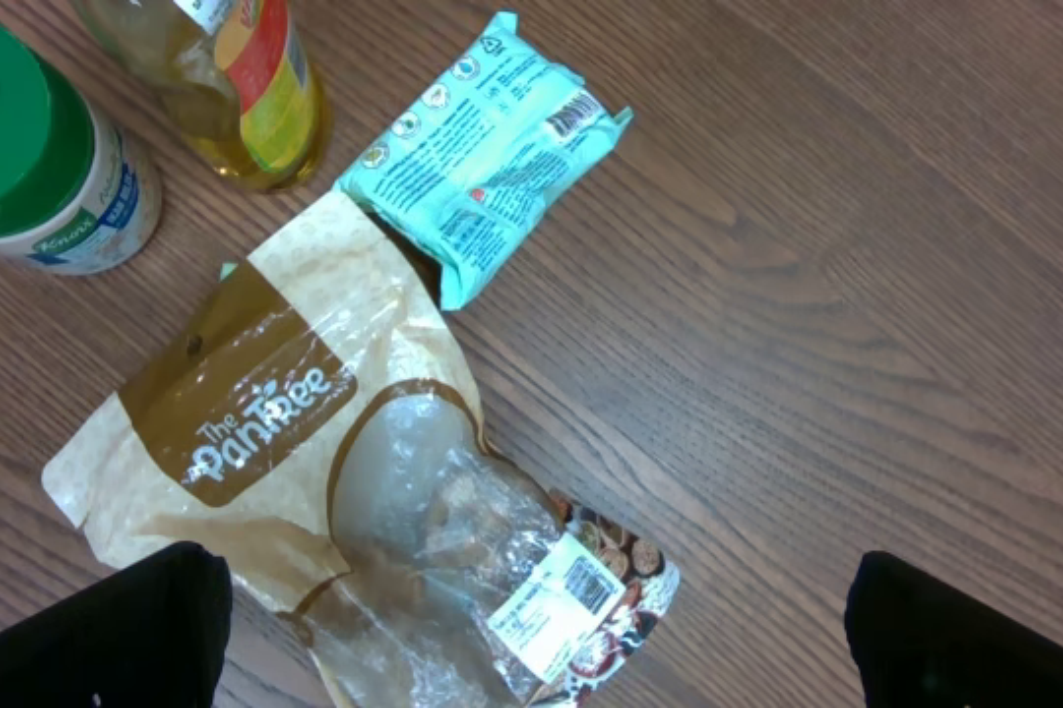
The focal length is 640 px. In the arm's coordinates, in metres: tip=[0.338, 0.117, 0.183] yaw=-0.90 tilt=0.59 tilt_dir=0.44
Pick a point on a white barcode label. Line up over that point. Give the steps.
White barcode label: at (560, 602)
Where the gripper would land: (466, 485)
Gap right in the image ≈ 0.038 m
Gap up in the image ≈ -0.045 m
Image right, in the arm's axes = (cos(yaw), sin(yaw)) = (cos(-0.90), sin(-0.90)) = (0.622, -0.783)
Image up, in the arm's axes = (-sin(yaw), cos(yaw)) = (0.783, 0.622)
Move = gap right × image right + gap up × image up = 0.038 × (0.622, -0.783) + (-0.045) × (0.783, 0.622) = (-0.012, -0.058) m
New position = tip + move = (0.338, 0.117) + (-0.012, -0.058) = (0.326, 0.059) m
Distance to move = √((-0.012)² + (-0.058)²) = 0.059 m
Already lined up (within 0.02 m)? 0.059 ≥ 0.02, so no
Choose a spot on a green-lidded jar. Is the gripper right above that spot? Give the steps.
Green-lidded jar: at (26, 177)
Where the gripper would land: (466, 485)
Gap right in the image ≈ -0.139 m
Gap up in the image ≈ 0.097 m
Image right, in the arm's axes = (cos(yaw), sin(yaw)) = (cos(-0.90), sin(-0.90)) = (0.622, -0.783)
Image up, in the arm's axes = (-sin(yaw), cos(yaw)) = (0.783, 0.622)
Move = gap right × image right + gap up × image up = -0.139 × (0.622, -0.783) + 0.097 × (0.783, 0.622) = (-0.011, 0.169) m
New position = tip + move = (0.338, 0.117) + (-0.011, 0.169) = (0.327, 0.286) m
Distance to move = √((-0.011)² + 0.169²) = 0.169 m
Lined up (within 0.02 m)? 0.169 ≥ 0.02, so no
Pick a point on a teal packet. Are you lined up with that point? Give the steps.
Teal packet: at (502, 134)
Where the gripper would land: (466, 485)
Gap right in the image ≈ 0.013 m
Gap up in the image ≈ 0.149 m
Image right, in the arm's axes = (cos(yaw), sin(yaw)) = (cos(-0.90), sin(-0.90)) = (0.622, -0.783)
Image up, in the arm's axes = (-sin(yaw), cos(yaw)) = (0.783, 0.622)
Move = gap right × image right + gap up × image up = 0.013 × (0.622, -0.783) + 0.149 × (0.783, 0.622) = (0.125, 0.082) m
New position = tip + move = (0.338, 0.117) + (0.125, 0.082) = (0.463, 0.199) m
Distance to move = √(0.125² + 0.082²) = 0.149 m
Lined up (within 0.02 m)? 0.149 ≥ 0.02, so no
